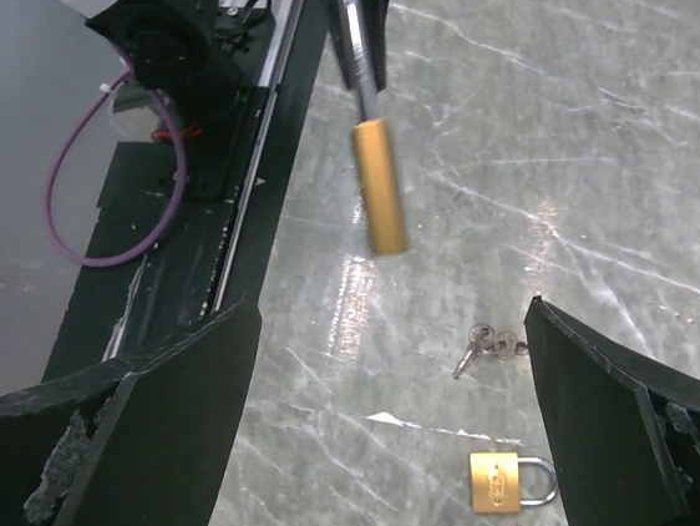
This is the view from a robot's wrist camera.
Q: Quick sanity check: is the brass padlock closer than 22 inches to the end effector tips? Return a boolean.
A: True
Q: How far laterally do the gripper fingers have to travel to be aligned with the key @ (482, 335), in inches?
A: Right by 2.3 inches
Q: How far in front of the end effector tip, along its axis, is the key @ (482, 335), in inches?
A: Approximately 4.0 inches
